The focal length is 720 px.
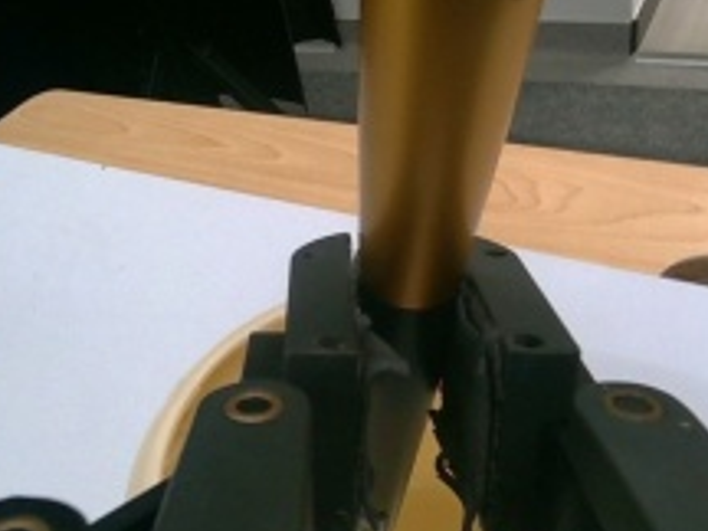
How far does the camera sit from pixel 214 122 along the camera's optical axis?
498 millimetres

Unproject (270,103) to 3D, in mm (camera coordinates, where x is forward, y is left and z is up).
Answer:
(1460, 173, 333)

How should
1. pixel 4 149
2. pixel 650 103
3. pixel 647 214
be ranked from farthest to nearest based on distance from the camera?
pixel 650 103, pixel 4 149, pixel 647 214

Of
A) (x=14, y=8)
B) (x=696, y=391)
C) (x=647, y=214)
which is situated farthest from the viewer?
(x=14, y=8)

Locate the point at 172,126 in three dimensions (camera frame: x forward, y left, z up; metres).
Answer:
(0.508, 0.131, 0.100)

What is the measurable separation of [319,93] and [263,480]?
1.81m

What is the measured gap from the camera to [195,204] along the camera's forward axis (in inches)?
15.34

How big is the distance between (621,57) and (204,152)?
4.547ft

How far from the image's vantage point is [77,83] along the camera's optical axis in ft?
4.33

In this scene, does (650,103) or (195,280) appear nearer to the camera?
(195,280)

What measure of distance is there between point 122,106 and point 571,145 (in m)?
1.06

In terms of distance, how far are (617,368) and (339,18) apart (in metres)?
1.79

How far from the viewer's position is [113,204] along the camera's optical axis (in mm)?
408

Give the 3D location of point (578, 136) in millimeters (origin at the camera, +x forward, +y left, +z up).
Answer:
(1436, -447, 259)

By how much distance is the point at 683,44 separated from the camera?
156.2 cm

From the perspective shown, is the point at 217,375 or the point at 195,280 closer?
the point at 217,375

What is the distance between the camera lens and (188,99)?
153.3 cm

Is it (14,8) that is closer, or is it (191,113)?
(191,113)

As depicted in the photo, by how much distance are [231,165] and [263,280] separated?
0.469 ft

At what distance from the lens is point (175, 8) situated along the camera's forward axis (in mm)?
1394

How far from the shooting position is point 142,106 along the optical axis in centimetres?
54.2

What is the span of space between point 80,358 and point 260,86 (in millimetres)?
1202

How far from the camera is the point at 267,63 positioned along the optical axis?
1405mm
